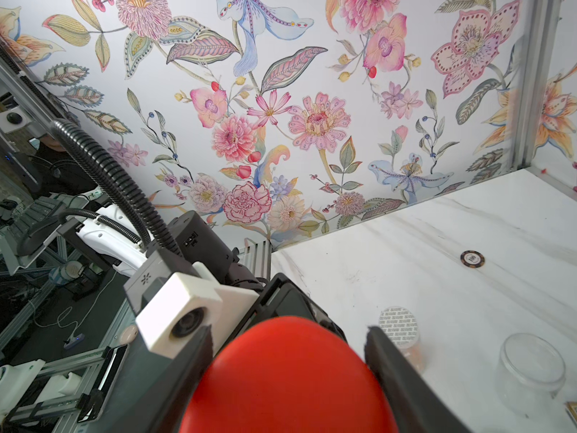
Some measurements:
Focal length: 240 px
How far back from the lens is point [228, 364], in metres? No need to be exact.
0.08 metres
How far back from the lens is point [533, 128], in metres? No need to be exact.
0.58 metres
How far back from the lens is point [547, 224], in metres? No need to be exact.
0.49 metres
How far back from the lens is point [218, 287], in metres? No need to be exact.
0.15 metres
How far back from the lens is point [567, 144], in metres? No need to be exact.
0.52 metres
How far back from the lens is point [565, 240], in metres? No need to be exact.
0.46 metres
